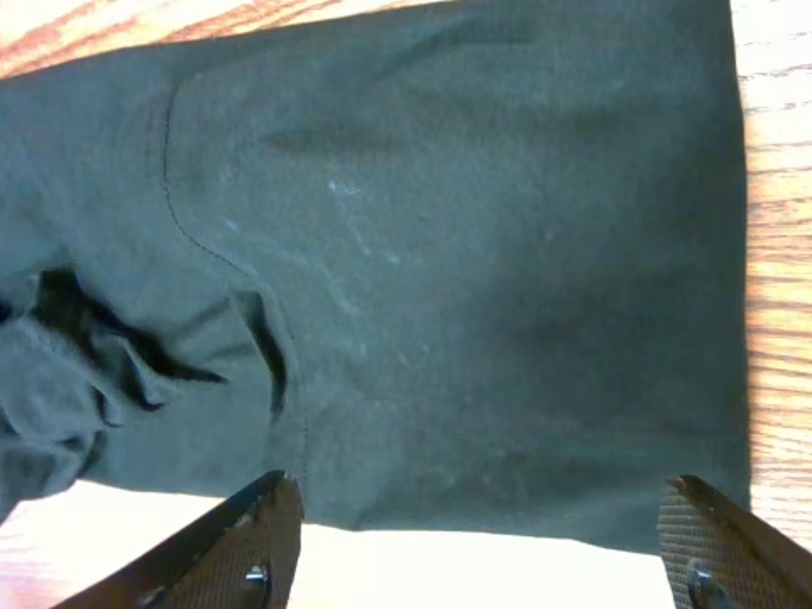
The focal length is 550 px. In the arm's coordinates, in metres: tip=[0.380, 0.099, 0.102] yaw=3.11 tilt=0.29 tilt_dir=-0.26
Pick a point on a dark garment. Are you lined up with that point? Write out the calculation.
Dark garment: at (342, 246)
Going straight down, the gripper lands at: (568, 298)
Gap right in the picture ≈ -0.087 m
Gap up in the picture ≈ 0.011 m
Picture right, in the arm's axes = (cos(yaw), sin(yaw)) = (cos(3.11), sin(3.11)) = (-1.000, 0.032)
Picture up, in the arm's axes = (-sin(yaw), cos(yaw)) = (-0.032, -1.000)
Move = gap right * picture right + gap up * picture up = -0.087 * (-1.000, 0.032) + 0.011 * (-0.032, -1.000) = (0.087, -0.014) m
Goal = tip + move = (0.380, 0.099) + (0.087, -0.014) = (0.467, 0.085) m
Length of the move = sqrt(0.087^2 + (-0.014)^2) = 0.088 m
Lined up (within 0.02 m)? 0.088 >= 0.02, so no
